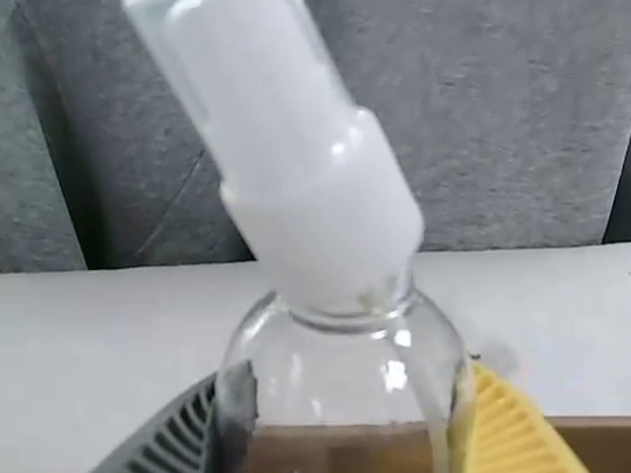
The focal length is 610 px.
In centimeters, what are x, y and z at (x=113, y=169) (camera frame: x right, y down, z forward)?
(-10.8, -3.6, 33.4)

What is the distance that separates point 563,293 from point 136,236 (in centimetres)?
23.4

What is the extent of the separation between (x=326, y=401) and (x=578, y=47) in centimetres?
26.6

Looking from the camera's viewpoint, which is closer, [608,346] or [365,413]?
[365,413]

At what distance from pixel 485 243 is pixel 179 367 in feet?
0.587

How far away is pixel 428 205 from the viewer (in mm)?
327

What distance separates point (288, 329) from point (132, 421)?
165mm

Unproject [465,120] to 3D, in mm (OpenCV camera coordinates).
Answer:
(75, -58, 307)

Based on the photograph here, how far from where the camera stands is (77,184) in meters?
0.343

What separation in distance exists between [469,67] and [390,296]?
0.752 feet

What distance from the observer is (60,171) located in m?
0.338

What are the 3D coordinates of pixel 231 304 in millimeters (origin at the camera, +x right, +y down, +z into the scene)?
(-42, 34, 304)

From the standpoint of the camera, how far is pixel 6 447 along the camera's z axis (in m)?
0.225

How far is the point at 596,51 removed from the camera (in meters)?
0.299

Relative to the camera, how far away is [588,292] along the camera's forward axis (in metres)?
0.312

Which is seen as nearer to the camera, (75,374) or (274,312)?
(274,312)

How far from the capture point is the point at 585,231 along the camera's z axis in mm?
343

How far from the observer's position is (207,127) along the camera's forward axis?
82mm

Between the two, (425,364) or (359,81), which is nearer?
(425,364)

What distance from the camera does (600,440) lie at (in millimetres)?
156

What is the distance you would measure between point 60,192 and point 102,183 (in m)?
0.022
